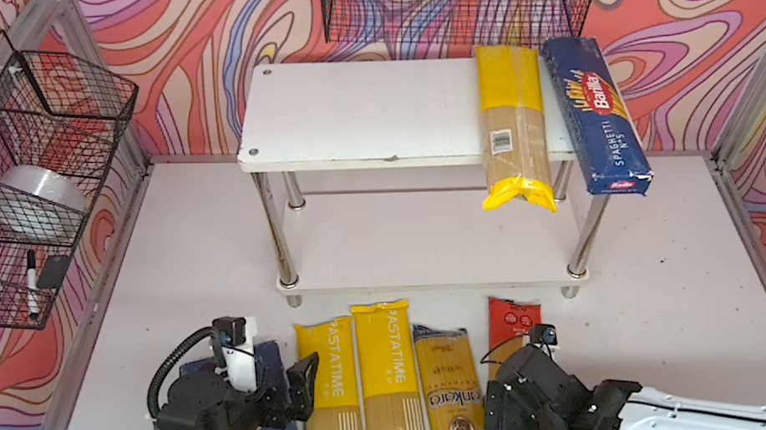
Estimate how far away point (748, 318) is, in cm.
101.7
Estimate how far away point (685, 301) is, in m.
1.035
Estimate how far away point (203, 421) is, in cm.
60.2
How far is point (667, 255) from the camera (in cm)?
109.6
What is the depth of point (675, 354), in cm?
98.0
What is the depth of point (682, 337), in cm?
99.0
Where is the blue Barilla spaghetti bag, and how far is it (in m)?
(611, 169), 0.688 m
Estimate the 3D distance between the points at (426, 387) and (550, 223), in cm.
35.0
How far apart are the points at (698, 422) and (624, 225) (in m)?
0.621
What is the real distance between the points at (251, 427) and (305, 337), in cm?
27.4
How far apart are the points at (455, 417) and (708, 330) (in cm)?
45.6
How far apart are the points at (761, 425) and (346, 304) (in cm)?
64.0
